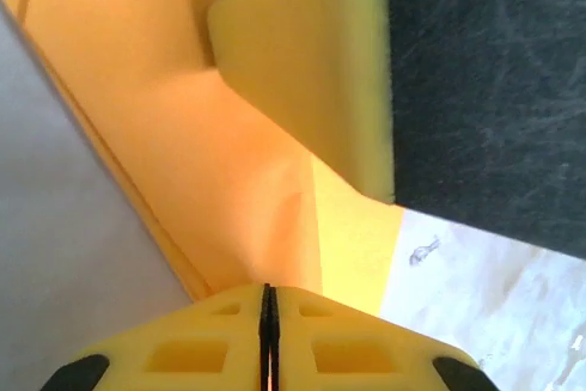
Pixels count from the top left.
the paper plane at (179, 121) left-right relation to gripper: Left
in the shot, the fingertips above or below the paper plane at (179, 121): Below
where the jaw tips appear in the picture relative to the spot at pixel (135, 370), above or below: Above
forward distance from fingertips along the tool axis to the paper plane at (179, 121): 1.0 centimeters
